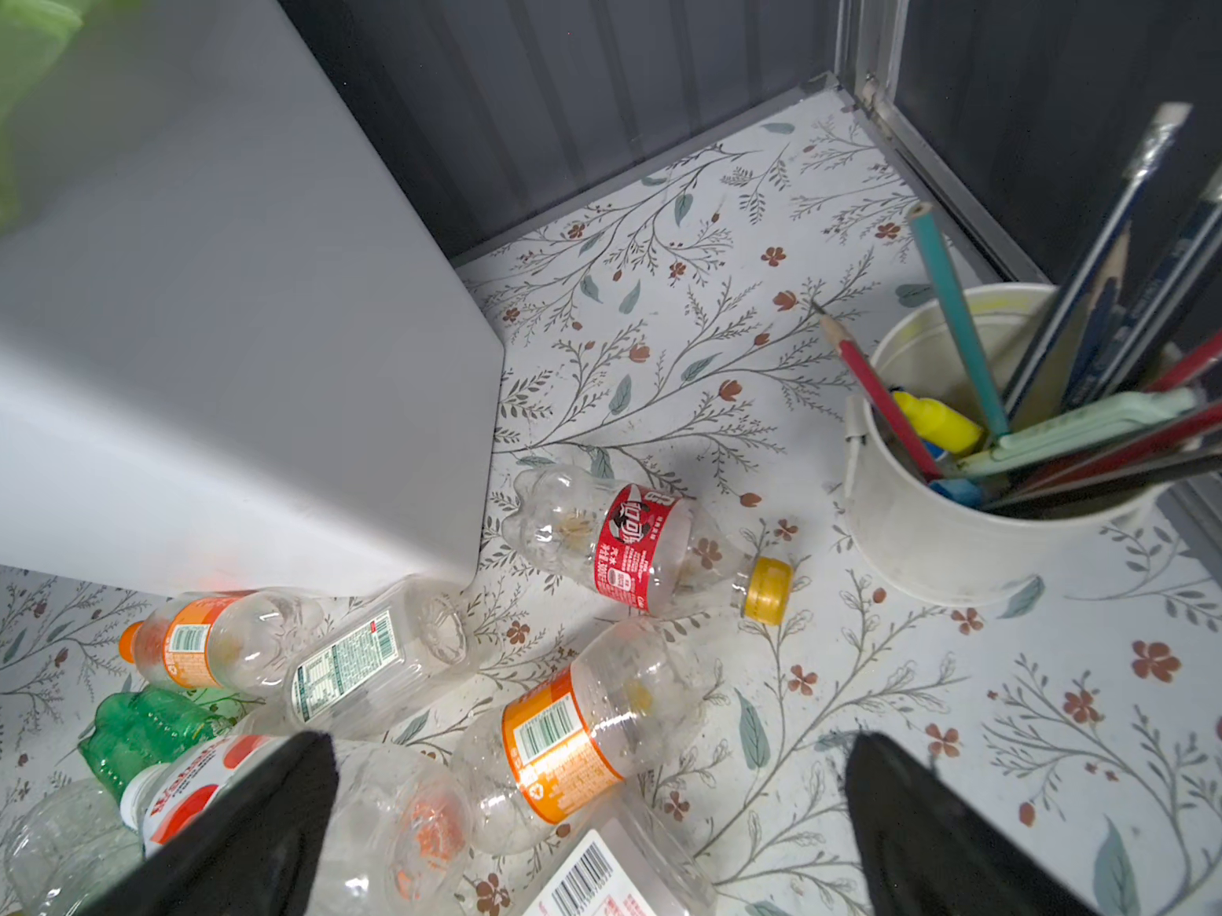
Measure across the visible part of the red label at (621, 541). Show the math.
True span ≈ 3.0 cm
Endpoints: (599, 535), (654, 551)
Apparent span = √((654 - 599)² + (551 - 535)²) = 57 px
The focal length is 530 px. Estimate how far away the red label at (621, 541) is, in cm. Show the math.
Distance from the camera = focal length × true span / apparent span = 530 × 3.0 / 57 = 27.9 cm
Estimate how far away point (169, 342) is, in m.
0.178
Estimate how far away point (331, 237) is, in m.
0.255
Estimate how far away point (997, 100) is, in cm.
34.6
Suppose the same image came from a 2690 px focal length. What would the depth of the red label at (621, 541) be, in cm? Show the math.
Distance from the camera = focal length × true span / apparent span = 2690 × 3.0 / 57 = 141.6 cm
